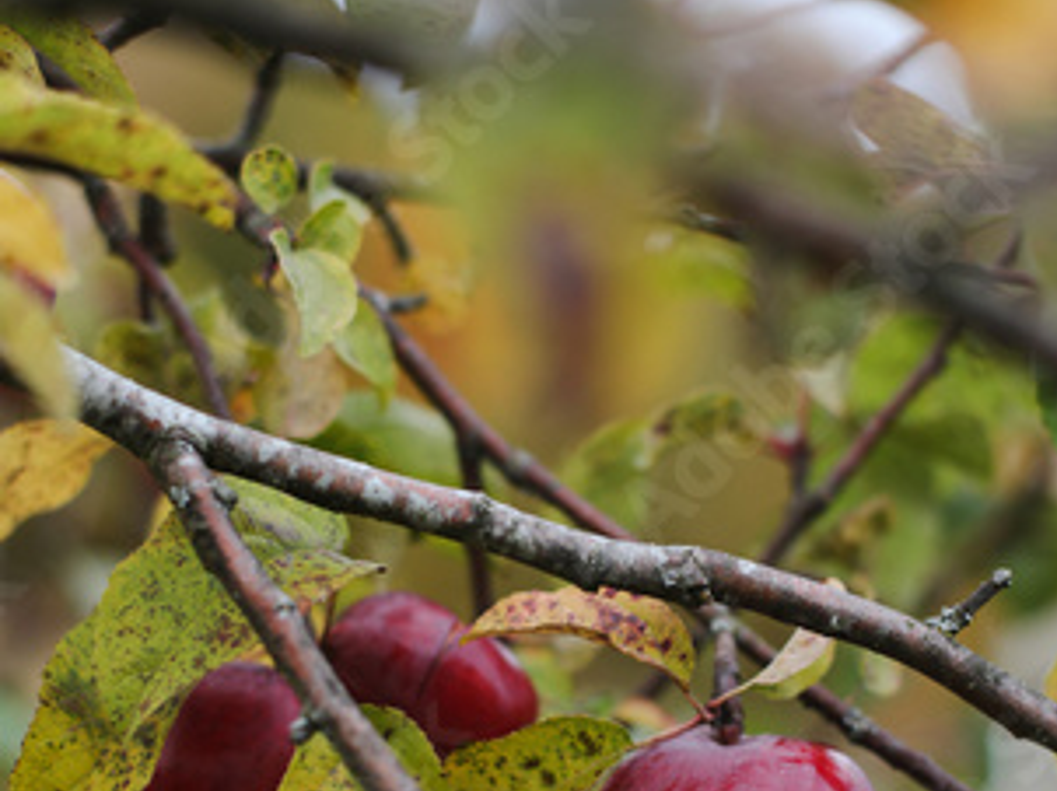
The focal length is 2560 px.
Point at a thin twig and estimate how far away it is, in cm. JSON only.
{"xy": [155, 288], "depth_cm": 69.8}
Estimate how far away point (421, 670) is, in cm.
64.6
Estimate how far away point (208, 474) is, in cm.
52.8
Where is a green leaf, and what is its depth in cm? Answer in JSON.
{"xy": [155, 659], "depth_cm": 57.2}
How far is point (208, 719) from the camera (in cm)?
63.4
